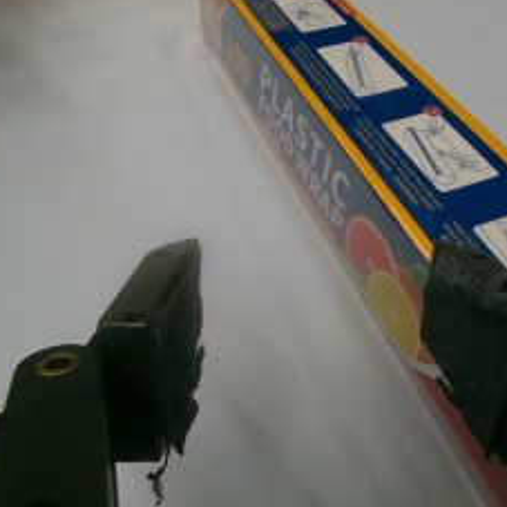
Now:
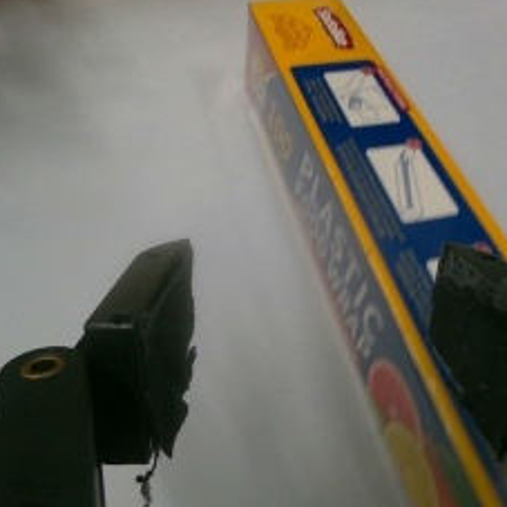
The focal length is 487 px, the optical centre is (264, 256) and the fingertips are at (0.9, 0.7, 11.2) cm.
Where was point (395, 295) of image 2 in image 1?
[360, 156]
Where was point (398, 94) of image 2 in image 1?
[343, 5]
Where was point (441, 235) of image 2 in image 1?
[393, 101]
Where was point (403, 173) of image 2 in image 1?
[353, 62]
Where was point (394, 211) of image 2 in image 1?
[347, 89]
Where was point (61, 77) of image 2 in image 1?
[25, 53]
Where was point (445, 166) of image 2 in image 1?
[394, 55]
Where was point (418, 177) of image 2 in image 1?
[368, 64]
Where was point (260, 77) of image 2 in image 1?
[214, 17]
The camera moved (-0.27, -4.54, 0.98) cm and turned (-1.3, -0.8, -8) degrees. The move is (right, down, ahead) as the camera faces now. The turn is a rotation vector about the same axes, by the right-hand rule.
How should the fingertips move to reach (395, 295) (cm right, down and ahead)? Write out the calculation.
Same point in image 1: (360, 156)
Lens distortion: small
Corrected for the turn = (360, 156) rotated by (1.3, 0.8, 8) degrees = (381, 159)
Parallax in y = 159 − 295 = -136 px
Pixels from centre = 159 − 256 = -97 px
Depth = (focal length × move down − pixels from centre × move ahead) ÷ parallax = (487 × (-4.54) − (-97) × 0.98) ÷ (-136) = (-2210.98 − (-95.06)) ÷ (-136) = -2115.92 ÷ (-136) = 15.6 cm
Right of the camera = (x − centre x) × depth ÷ focal length = (395 − 264) × 15.6 ÷ 487 = 4.2 cm
Down from the camera = (y − centre y) × depth ÷ focal length = (295 − 256) × 15.6 ÷ 487 = 1.2 cm
From the fingertips = (right, down, depth) − fingertips = (4.2, 1.2, 15.6) − (0.9, 0.7, 11.2) = (3.3, 0.5, 4.4) cm
Would the fingertips close on that exact spot? no
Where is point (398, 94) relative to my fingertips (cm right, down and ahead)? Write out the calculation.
Same point in image 1: (343, 5)
Lens distortion: small
Corrected for the turn = (343, 5) rotated by (1.3, 0.8, 8) degrees = (386, 4)
Parallax in y = 4 − 94 = -90 px
Pixels from centre = 4 − 256 = -252 px
Depth = (focal length × move down − pixels from centre × move ahead) ÷ parallax = (487 × (-4.54) − (-252) × 0.98) ÷ (-90) = (-2210.98 − (-246.96)) ÷ (-90) = -1964.02 ÷ (-90) = 21.8 cm
Right of the camera = (x − centre x) × depth ÷ focal length = (398 − 264) × 21.8 ÷ 487 = 6.0 cm
Down from the camera = (y − centre y) × depth ÷ focal length = (94 − 256) × 21.8 ÷ 487 = -7.3 cm
From the fingertips = (right, down, depth) − fingertips = (6.0, -7.3, 21.8) − (0.9, 0.7, 11.2) = (5.1, -8.0, 10.6) cm
Would the fingertips close on that exact spot? no
